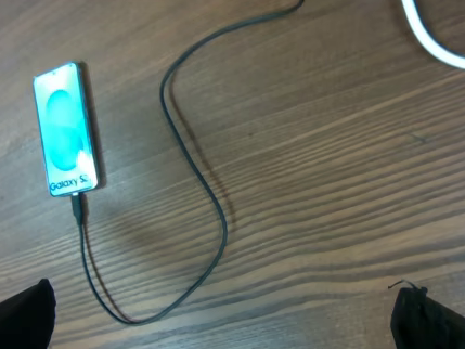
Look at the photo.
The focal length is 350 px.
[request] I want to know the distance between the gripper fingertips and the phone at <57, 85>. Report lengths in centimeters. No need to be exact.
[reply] 39
